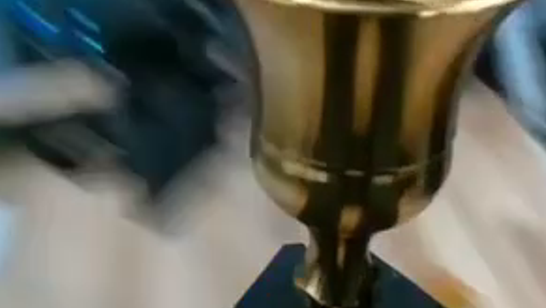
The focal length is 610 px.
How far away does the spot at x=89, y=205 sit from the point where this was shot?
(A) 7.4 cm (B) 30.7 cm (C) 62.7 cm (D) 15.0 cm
(C)
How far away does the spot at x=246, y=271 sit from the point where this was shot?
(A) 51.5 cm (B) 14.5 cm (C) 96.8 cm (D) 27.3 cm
(A)
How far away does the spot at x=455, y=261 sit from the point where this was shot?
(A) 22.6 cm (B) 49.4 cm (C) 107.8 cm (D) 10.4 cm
(B)
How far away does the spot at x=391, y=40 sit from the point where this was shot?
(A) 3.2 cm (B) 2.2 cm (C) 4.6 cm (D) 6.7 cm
(D)
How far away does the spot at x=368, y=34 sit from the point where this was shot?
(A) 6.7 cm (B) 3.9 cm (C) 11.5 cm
(A)
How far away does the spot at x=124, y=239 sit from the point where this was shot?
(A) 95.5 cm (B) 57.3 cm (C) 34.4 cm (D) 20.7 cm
(B)
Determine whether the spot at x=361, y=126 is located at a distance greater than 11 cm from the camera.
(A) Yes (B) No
(B)
